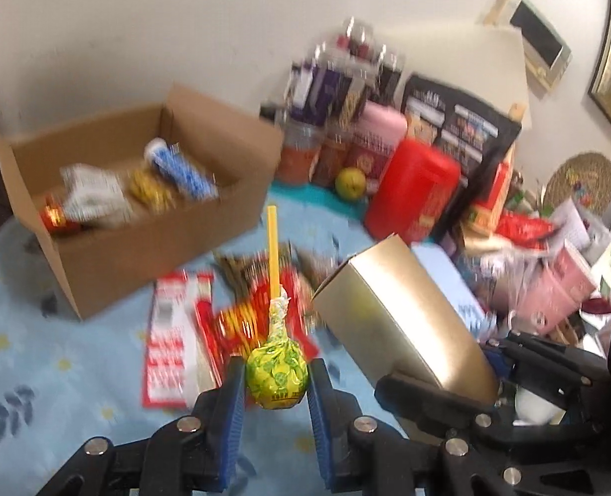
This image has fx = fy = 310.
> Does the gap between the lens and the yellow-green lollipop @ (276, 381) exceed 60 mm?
yes
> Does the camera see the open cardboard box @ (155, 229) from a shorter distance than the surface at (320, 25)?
yes
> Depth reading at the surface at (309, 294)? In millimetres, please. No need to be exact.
~286 mm
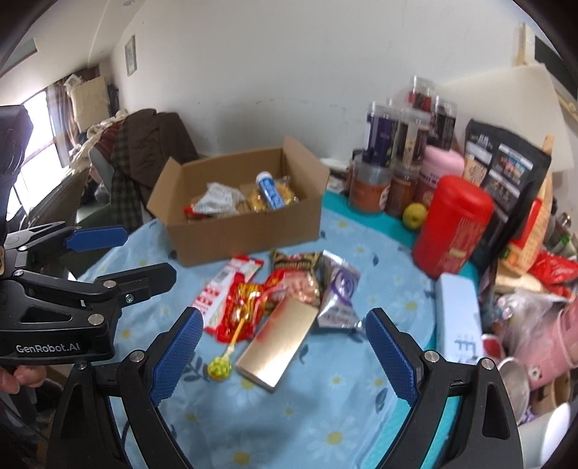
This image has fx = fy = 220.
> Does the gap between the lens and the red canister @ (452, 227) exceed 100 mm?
yes
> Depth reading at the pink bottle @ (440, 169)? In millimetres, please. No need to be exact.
~327 mm
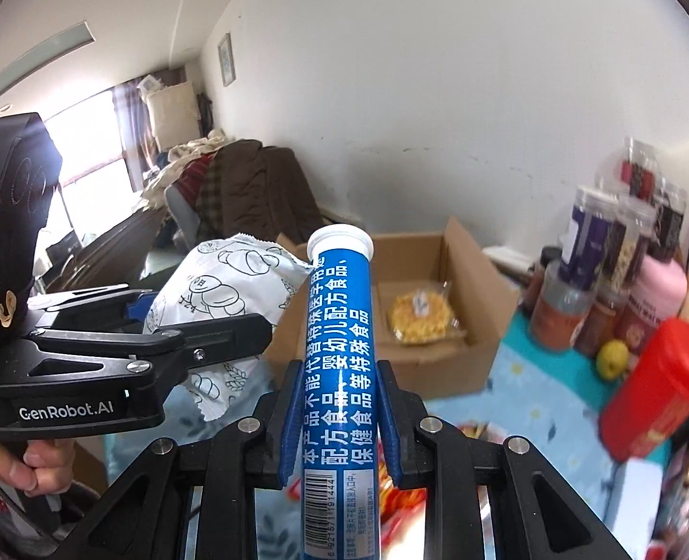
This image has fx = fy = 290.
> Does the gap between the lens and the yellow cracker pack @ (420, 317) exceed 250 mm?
yes
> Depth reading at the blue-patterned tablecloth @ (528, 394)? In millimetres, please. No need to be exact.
~284 mm
